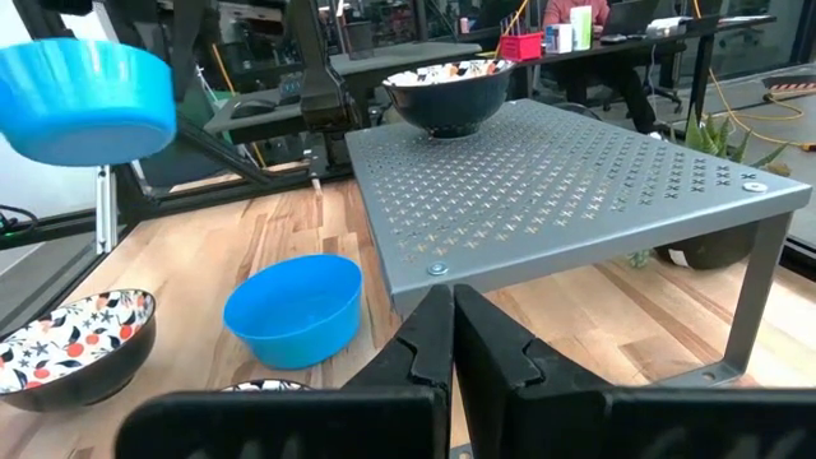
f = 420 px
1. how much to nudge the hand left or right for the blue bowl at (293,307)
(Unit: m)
0.128 to the left
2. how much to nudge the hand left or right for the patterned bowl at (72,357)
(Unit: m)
0.316 to the left
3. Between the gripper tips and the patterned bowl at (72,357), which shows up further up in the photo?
the gripper tips
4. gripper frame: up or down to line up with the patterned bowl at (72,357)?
down
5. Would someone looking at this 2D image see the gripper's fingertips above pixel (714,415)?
yes
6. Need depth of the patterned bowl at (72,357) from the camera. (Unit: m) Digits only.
0.368
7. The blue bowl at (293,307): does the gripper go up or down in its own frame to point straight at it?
down
